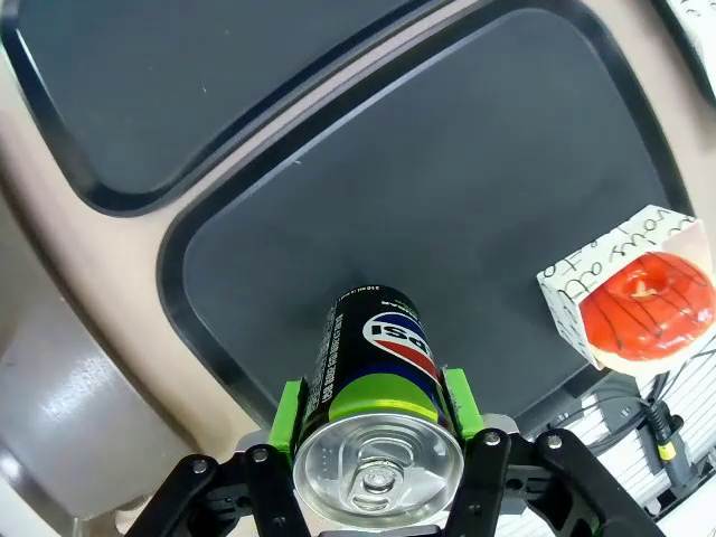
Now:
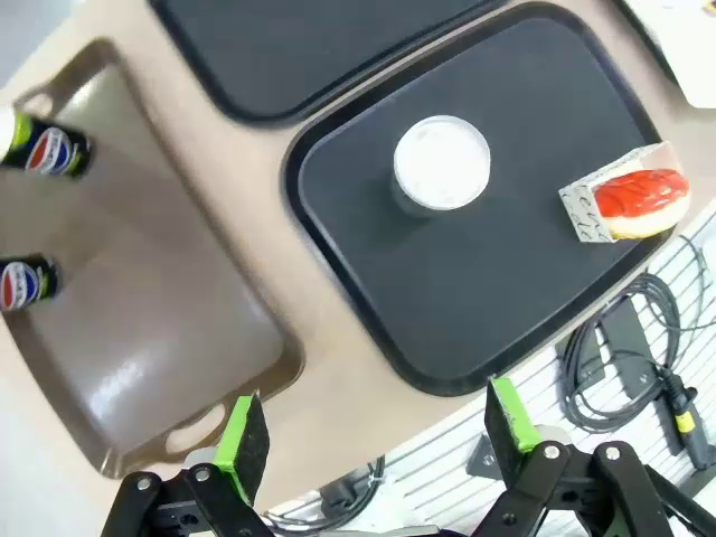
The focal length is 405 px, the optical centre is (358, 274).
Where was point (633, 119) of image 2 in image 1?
[653, 161]
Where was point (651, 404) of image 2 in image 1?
[633, 432]
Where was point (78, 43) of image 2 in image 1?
out of view
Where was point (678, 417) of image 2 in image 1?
[660, 447]
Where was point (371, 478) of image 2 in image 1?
hidden
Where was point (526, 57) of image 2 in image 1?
[506, 75]
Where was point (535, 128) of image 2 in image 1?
[511, 187]
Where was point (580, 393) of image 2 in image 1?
hidden
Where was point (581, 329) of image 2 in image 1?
hidden
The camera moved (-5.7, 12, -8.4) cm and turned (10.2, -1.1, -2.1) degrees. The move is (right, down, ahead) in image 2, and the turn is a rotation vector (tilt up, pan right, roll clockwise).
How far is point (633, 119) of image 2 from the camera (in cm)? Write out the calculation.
Same point in image 1: (653, 161)
Lens distortion: too large to triangulate
Estimated depth ≈ 31.0 cm
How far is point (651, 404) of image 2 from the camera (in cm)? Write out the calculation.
Same point in image 1: (633, 432)
Lens distortion: too large to triangulate
Estimated depth ≈ 49.5 cm
